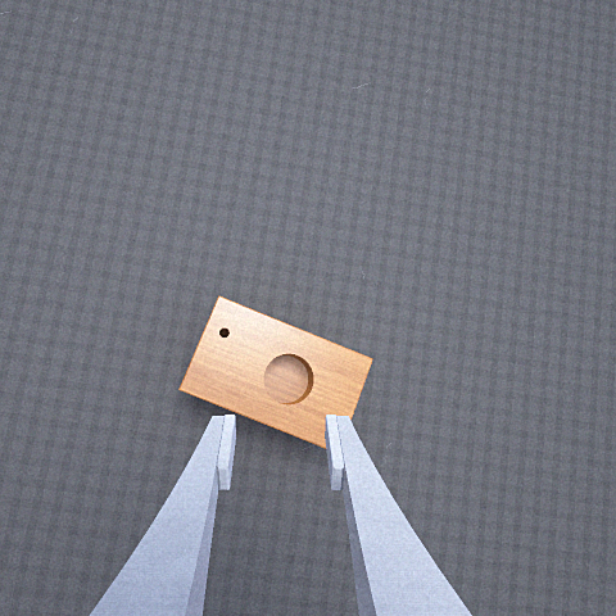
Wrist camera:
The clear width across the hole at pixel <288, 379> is 22 mm.
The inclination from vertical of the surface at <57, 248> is 90 degrees.
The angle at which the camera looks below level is 77 degrees.
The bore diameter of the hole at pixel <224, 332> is 4 mm.
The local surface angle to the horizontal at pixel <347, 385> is 0 degrees.
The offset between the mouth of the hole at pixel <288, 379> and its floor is 15 mm.
